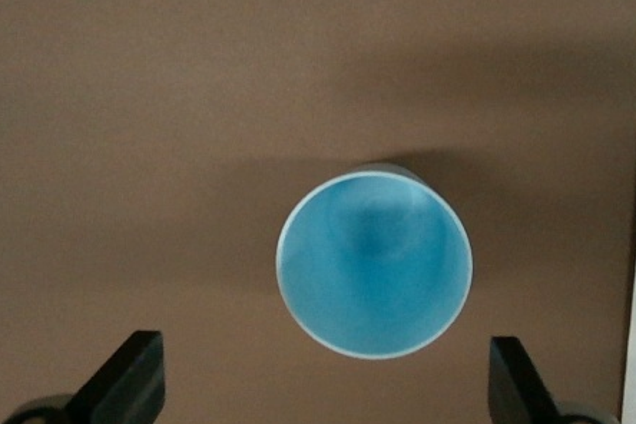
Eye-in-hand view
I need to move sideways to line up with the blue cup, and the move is 1.7 cm to the right.
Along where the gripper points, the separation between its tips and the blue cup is 13.5 cm.
